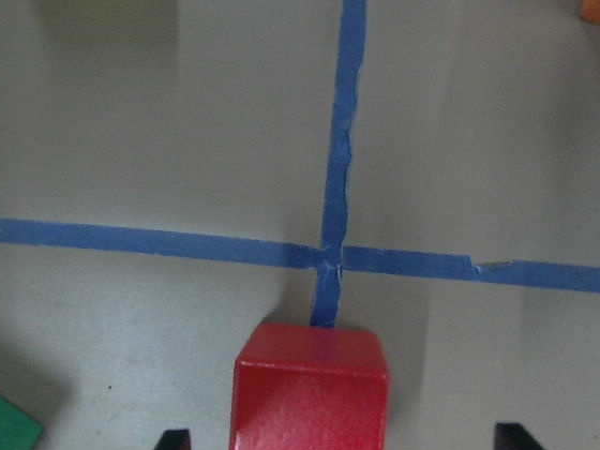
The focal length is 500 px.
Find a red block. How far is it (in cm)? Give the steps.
Position in the image: (311, 386)
Endpoints: (232, 413), (384, 426)
Apparent size = √((384 − 232)² + (426 − 413)²) = 153 px
Physical size ≈ 4.8 cm
Distance from the camera = focal length × physical size / apparent size = 500 × 4.8 / 153 = 15.7 cm
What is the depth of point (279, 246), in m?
0.198
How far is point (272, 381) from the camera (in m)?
0.156
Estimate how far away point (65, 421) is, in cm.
21.0
